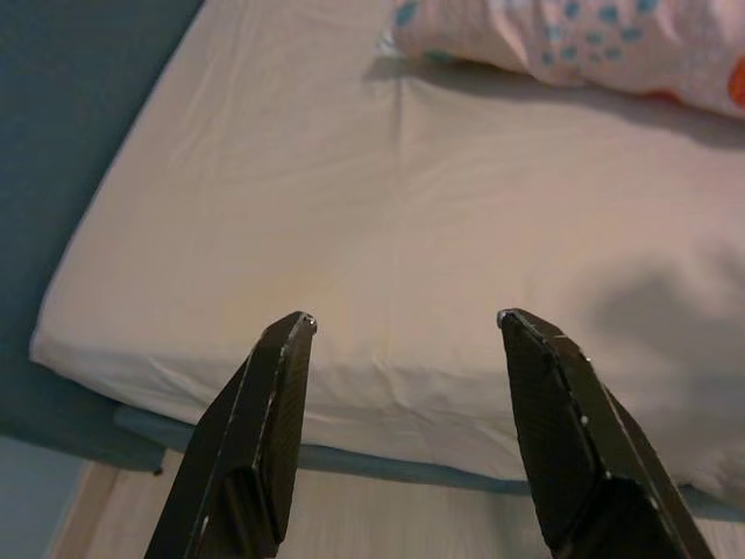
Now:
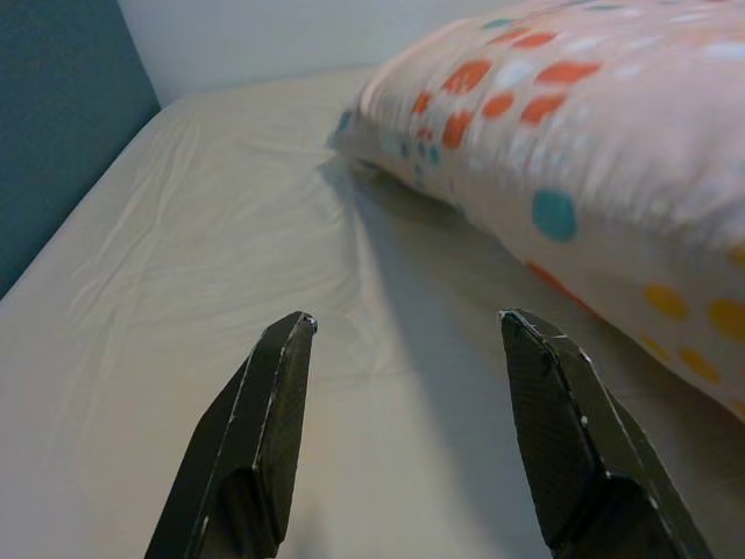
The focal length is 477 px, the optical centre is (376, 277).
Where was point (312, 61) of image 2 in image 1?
out of view
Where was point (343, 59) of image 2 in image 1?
out of view
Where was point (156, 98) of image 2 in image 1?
out of view
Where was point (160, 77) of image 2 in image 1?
out of view
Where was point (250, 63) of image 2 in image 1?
out of view
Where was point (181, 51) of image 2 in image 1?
out of view
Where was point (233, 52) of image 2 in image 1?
out of view
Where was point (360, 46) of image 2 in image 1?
out of view
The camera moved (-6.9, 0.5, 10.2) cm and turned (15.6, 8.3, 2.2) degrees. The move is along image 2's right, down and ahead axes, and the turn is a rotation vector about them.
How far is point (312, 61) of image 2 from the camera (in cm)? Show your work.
Same point in image 1: out of view, so can't triangulate
Depth by eye ~ 86.8 cm
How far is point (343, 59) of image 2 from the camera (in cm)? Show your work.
Same point in image 1: out of view, so can't triangulate
Depth by eye ~ 86.9 cm
